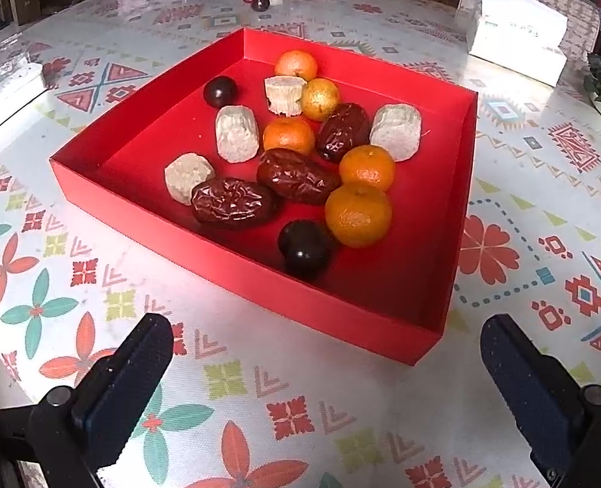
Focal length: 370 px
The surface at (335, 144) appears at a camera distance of 225 mm.
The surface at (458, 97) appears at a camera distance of 272 mm.
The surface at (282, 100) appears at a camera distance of 260 mm.
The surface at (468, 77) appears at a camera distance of 361 mm.
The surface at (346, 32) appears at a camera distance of 409 mm.
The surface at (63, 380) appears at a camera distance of 141 mm.
